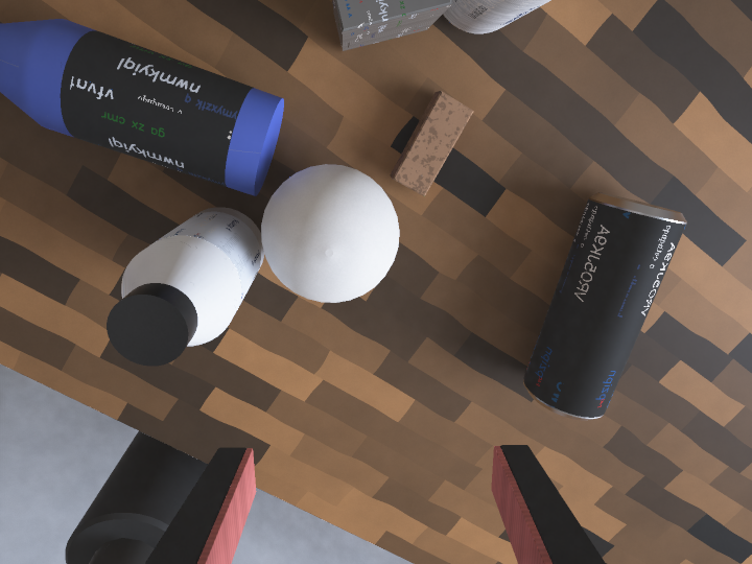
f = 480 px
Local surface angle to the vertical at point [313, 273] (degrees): 68 degrees
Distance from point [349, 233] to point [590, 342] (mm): 158mm
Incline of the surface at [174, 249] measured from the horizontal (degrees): 63 degrees
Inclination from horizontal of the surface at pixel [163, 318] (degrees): 0 degrees
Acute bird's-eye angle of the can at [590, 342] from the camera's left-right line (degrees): 77 degrees
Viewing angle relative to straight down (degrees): 20 degrees
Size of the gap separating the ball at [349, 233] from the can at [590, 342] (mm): 107mm
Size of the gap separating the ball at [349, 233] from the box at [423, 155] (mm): 11mm
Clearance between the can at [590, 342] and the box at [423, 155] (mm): 86mm
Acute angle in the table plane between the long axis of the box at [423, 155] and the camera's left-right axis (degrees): 61 degrees
